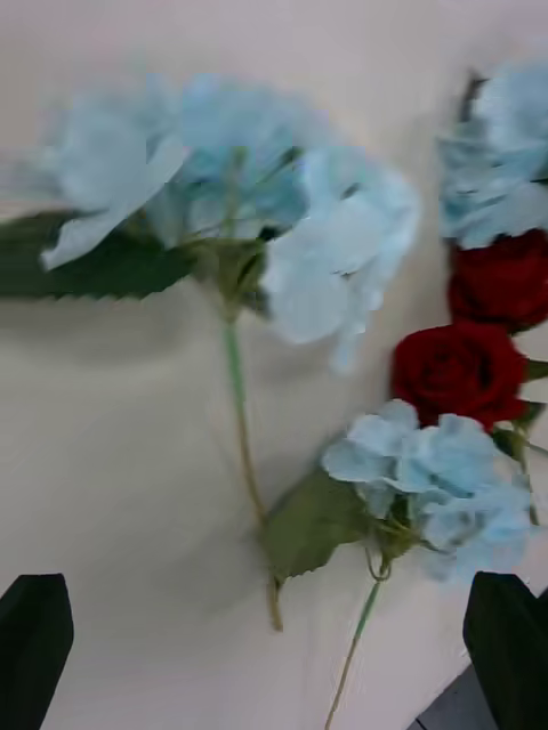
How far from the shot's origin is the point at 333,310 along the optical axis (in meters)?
0.18

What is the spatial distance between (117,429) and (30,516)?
0.180ft

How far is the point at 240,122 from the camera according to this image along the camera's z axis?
17.2 cm

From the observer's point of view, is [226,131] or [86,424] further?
[86,424]

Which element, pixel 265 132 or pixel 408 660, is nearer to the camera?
pixel 265 132

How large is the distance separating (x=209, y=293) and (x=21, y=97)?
12.4cm

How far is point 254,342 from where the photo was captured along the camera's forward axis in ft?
0.89

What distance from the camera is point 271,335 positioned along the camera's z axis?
276 mm

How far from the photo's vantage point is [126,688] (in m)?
0.24

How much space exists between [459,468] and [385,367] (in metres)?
0.10

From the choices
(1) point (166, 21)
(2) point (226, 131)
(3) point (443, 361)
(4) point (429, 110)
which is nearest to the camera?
(2) point (226, 131)

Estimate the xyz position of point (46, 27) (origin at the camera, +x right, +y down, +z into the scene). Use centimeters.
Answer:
(-10.3, -15.5, 20.3)

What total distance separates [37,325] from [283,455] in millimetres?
160

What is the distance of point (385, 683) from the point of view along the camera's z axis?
35.0 cm

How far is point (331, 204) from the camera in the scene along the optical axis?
0.550ft

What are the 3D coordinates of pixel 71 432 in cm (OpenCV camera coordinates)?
(-9.7, 3.3, 21.6)

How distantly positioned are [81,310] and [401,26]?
12.32 inches

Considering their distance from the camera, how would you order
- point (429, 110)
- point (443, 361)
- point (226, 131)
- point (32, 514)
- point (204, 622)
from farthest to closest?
point (429, 110) > point (443, 361) > point (204, 622) > point (32, 514) > point (226, 131)

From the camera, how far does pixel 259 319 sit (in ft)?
0.89

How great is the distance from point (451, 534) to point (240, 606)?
134 mm

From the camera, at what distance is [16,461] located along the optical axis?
204 millimetres

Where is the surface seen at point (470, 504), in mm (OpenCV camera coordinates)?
(109, 77, 244)

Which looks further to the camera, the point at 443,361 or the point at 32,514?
the point at 443,361
